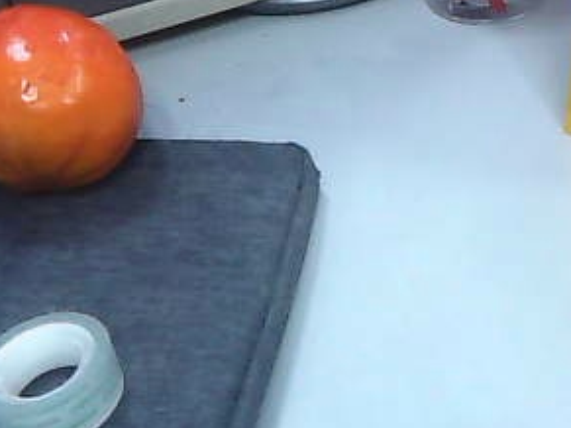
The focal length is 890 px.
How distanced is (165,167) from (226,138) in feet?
0.189

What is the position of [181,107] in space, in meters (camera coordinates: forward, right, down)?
(0.476, -0.055, -0.057)

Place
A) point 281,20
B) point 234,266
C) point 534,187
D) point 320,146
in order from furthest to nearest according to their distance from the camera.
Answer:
point 281,20, point 320,146, point 534,187, point 234,266

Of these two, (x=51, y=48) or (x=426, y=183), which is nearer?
(x=51, y=48)

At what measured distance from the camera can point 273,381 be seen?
0.334 m

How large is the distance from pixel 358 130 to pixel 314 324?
124 mm

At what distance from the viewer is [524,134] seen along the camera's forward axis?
41.5cm

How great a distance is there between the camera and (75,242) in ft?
1.228

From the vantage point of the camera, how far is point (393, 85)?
46.2 cm

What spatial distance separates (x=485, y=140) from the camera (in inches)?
16.43

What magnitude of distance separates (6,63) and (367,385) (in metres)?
0.186

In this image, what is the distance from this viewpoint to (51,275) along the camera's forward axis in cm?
36.2

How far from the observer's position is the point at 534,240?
1.198 feet

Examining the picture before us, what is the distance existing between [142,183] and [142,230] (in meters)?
0.030

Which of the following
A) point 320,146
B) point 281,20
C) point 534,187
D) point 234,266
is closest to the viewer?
point 234,266

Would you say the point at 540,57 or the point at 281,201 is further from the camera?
the point at 540,57

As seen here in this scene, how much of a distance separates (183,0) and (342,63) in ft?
0.319

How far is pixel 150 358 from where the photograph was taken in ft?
1.059

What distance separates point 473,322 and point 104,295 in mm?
142

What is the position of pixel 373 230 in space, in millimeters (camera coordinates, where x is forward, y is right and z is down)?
(384, 38, 7)

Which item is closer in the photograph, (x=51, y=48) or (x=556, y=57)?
(x=51, y=48)

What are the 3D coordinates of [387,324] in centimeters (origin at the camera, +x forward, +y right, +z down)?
(34.5, 4.0, 4.3)

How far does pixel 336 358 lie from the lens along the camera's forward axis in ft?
1.105
